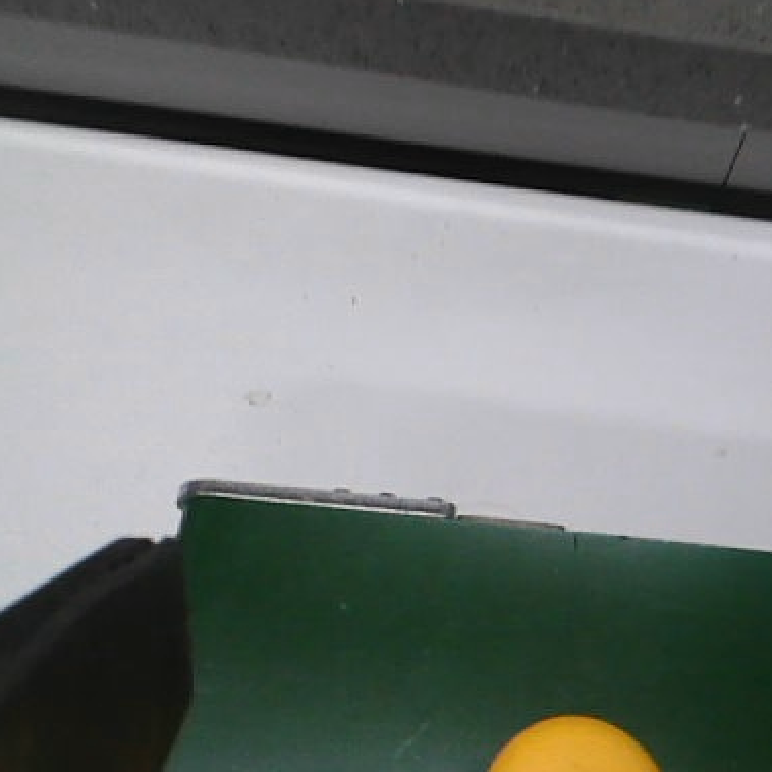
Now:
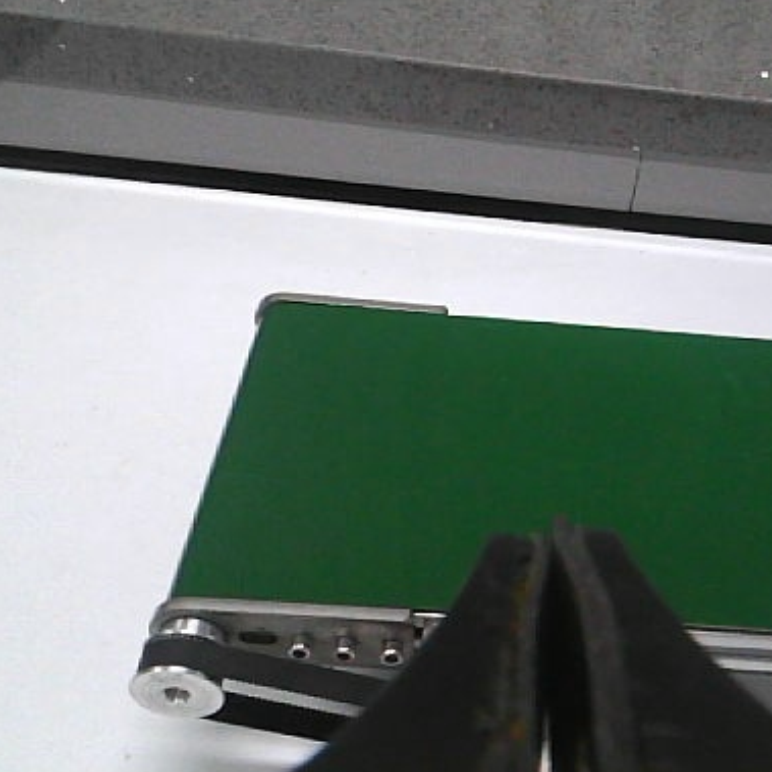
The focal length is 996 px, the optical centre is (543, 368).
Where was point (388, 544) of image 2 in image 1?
out of view
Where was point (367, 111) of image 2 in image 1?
[356, 57]
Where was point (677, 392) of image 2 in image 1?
out of view
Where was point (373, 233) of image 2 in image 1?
[368, 221]
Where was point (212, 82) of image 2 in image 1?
[127, 8]
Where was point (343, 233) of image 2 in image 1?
[326, 222]
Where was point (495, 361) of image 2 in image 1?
[522, 607]
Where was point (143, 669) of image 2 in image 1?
out of view
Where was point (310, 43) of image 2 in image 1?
out of view
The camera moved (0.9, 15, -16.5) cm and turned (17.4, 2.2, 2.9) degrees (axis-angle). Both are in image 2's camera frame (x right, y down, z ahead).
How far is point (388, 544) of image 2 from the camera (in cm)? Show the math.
In image 1: out of view, so can't triangulate
Depth ≈ 33.8 cm
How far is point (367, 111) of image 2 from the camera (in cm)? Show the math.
In image 1: (356, 57)
Lens distortion: small
Without the rotation = (356, 57) rotated by (-17.4, -2.2, -2.9) degrees = (318, 378)
Disparity in y = 378 - 111 = 267 px
Pixels from centre = 378 - 368 = 10 px
Depth = (focal length × move down - pixels from centre × move ahead) / disparity = (996 × 15 - 10 × (-16.5)) / 267 = (14940 - (-165)) / 267 = 15105 / 267 = 56.6 cm
